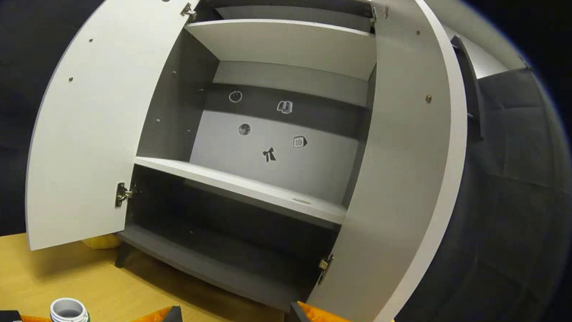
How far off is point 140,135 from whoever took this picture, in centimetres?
44.2

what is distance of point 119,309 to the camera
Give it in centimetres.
29.2

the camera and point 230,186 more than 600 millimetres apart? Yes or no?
No.

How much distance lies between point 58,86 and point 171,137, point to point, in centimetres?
36.5

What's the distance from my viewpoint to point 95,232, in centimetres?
34.4

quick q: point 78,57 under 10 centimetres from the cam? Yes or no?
No.

